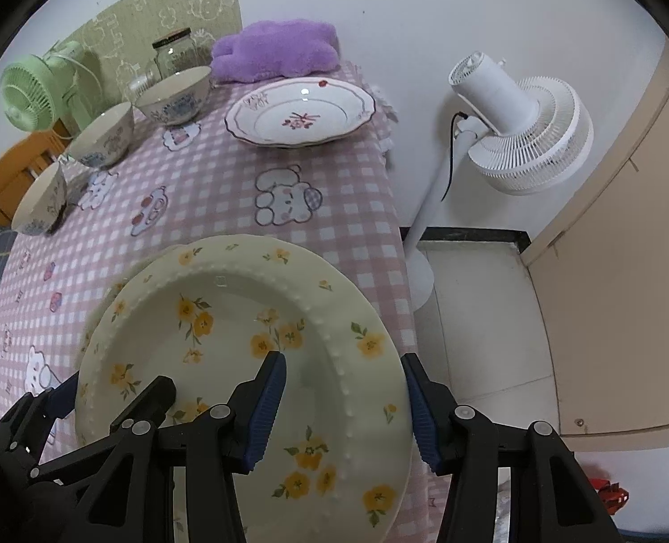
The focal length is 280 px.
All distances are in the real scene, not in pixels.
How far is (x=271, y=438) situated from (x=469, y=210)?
101.5cm

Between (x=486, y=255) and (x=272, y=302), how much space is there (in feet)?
3.822

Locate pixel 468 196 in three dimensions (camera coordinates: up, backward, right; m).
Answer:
(0.266, -0.847, 0.457)

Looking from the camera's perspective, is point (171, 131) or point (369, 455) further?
point (171, 131)

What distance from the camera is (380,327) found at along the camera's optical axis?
10.8cm

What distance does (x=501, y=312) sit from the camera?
3.115 ft

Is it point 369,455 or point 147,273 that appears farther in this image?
point 147,273

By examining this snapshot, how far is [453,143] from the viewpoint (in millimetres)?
466

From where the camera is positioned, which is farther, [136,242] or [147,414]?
[136,242]

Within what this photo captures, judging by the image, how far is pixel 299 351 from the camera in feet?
0.403

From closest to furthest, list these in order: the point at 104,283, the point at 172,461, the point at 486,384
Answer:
the point at 172,461 → the point at 104,283 → the point at 486,384

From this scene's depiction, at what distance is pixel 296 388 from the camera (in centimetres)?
11.7

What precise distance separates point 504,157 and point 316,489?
0.519 metres

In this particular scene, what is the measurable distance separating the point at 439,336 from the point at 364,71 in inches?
33.76

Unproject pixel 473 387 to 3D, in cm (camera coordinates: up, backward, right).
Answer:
(-40.8, -82.8, 49.3)

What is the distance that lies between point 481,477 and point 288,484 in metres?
0.086

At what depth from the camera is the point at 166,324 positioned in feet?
0.465

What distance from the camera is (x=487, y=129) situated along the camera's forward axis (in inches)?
16.11

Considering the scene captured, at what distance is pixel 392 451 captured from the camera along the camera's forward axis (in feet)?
0.263

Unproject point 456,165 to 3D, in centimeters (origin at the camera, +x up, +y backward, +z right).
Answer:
(22.4, -50.4, 25.0)

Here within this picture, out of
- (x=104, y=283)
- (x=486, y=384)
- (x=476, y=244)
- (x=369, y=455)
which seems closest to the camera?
(x=369, y=455)

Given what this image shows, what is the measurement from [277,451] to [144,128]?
1.685 ft

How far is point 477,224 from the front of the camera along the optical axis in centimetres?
99.5
